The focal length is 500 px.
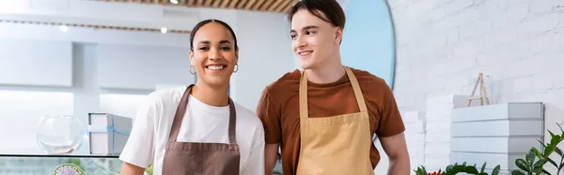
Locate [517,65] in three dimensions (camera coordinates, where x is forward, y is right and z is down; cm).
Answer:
(195, 93, -9)

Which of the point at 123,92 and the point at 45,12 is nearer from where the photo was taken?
the point at 45,12

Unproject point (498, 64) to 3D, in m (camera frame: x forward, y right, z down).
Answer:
(2.06, 0.90, -0.10)

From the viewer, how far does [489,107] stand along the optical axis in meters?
1.87

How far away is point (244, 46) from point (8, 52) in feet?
9.32

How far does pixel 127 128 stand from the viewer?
238 centimetres

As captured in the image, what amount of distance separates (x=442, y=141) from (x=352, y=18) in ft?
4.89

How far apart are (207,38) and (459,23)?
4.79 feet

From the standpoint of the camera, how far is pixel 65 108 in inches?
245

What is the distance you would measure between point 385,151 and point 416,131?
3.46ft

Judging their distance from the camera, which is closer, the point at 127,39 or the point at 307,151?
the point at 307,151

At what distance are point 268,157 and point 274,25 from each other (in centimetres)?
427

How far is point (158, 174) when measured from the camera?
4.28ft

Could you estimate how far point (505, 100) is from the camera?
6.58 ft

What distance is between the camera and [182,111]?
1.34 meters

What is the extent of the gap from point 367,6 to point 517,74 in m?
1.55

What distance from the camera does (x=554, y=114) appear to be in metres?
1.75

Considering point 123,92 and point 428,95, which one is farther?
point 123,92

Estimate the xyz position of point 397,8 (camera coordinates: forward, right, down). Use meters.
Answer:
(3.03, 0.70, -0.48)

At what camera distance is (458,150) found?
2.10 meters

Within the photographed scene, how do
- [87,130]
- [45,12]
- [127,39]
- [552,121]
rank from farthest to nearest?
[127,39] → [45,12] → [87,130] → [552,121]

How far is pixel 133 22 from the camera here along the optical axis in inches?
214

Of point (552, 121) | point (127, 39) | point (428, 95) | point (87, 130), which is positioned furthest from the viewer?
point (127, 39)
